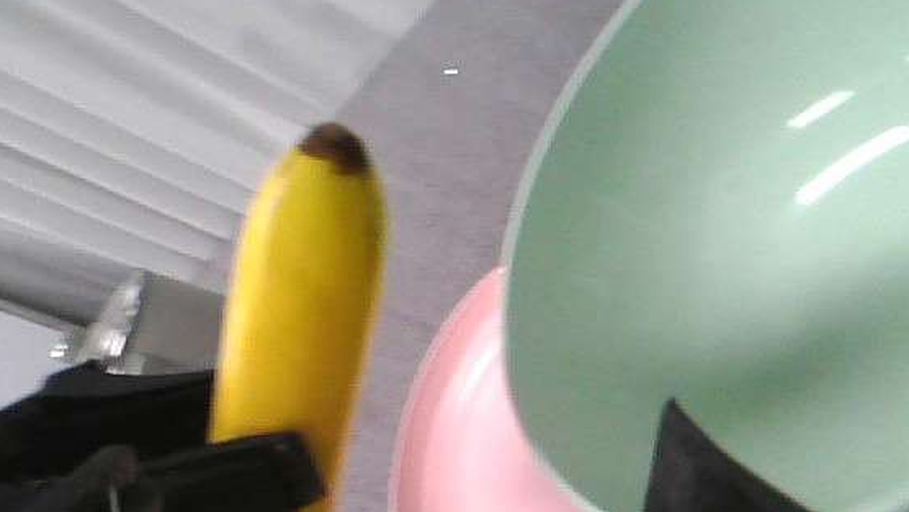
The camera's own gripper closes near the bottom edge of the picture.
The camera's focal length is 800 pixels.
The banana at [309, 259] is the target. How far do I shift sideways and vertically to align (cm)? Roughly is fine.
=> left by 2, up by 0
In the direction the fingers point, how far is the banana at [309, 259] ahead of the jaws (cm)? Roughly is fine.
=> 9
